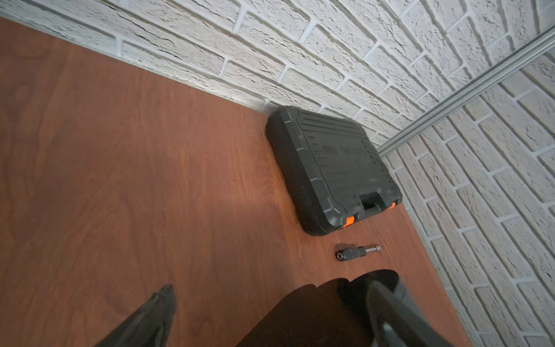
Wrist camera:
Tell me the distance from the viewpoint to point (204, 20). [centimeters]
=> 34.6 cm
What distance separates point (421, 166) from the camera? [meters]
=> 0.722 m
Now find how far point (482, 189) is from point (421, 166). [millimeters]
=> 173 mm
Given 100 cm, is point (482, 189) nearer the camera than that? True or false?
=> true
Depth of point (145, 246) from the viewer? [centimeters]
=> 24.4 cm
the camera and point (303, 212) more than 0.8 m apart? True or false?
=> false
